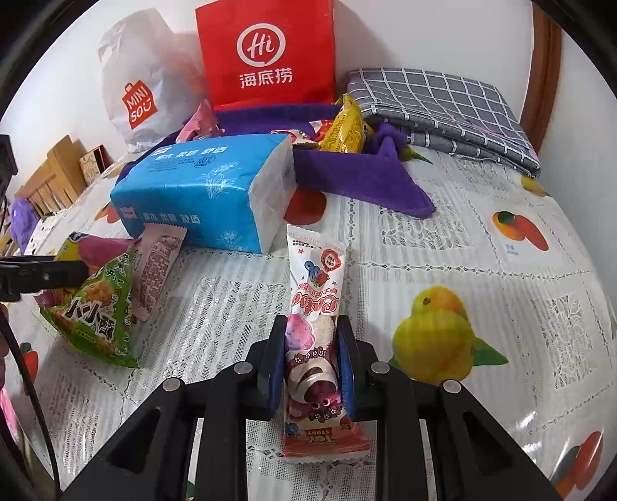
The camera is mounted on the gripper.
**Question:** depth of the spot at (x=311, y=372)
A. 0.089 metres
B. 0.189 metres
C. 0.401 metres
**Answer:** A

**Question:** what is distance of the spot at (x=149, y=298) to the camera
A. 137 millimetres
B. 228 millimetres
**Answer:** A

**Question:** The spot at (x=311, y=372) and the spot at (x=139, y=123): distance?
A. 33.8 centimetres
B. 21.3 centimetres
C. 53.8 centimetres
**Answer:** C

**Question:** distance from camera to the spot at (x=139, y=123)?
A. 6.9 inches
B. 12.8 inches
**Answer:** B

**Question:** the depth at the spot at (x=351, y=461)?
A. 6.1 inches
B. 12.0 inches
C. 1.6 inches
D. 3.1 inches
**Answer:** D

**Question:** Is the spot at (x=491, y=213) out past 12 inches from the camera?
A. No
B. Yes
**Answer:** A

